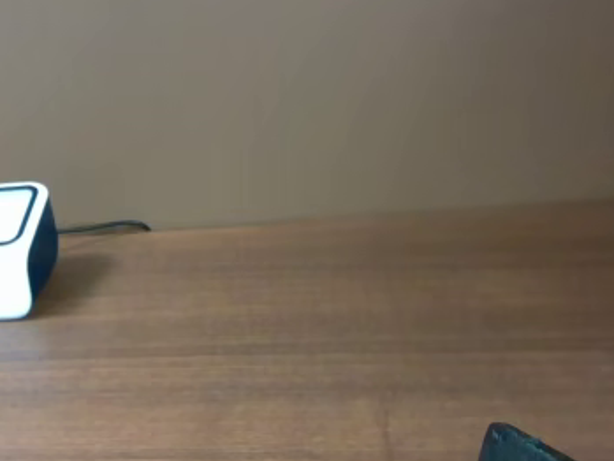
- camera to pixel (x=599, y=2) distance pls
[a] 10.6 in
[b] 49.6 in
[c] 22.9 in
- [c]
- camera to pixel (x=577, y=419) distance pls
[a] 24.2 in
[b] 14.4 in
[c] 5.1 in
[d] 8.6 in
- [b]
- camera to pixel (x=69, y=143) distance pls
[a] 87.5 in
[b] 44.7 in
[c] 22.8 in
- [c]
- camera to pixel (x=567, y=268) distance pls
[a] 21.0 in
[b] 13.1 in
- [a]
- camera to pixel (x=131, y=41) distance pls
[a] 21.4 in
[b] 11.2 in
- [a]
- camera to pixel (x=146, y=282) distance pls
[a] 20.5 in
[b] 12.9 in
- [a]
